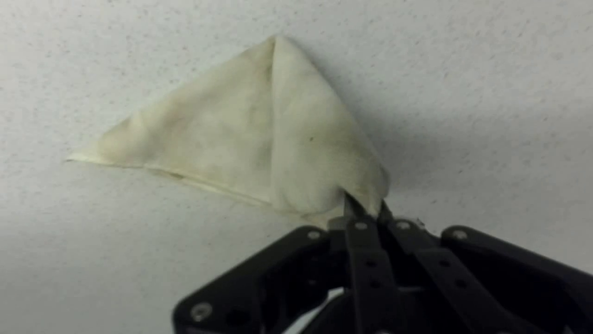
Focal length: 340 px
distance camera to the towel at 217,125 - 0.289 metres
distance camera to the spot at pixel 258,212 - 0.330 metres
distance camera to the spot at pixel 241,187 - 0.314 metres
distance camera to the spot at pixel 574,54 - 0.276 metres
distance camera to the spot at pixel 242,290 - 0.093 metres
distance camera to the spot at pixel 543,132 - 0.301 metres
